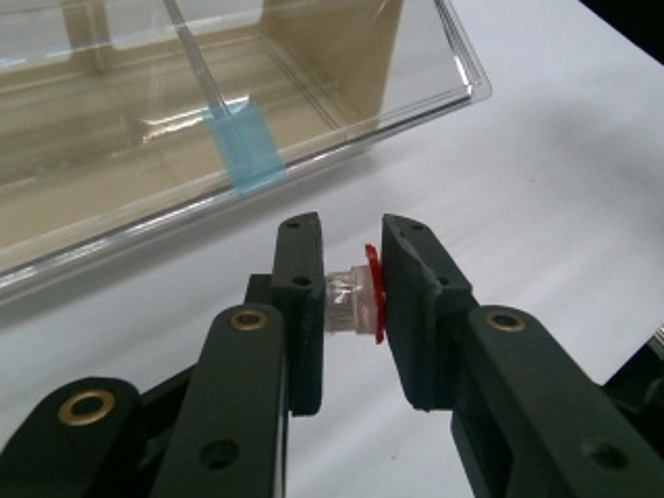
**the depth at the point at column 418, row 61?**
About 0.231 metres

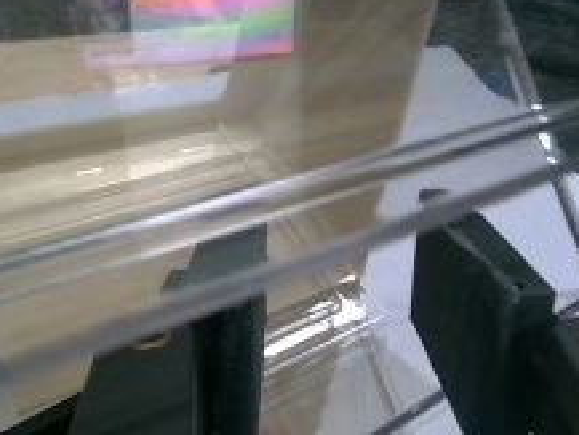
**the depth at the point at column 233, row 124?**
About 0.256 metres

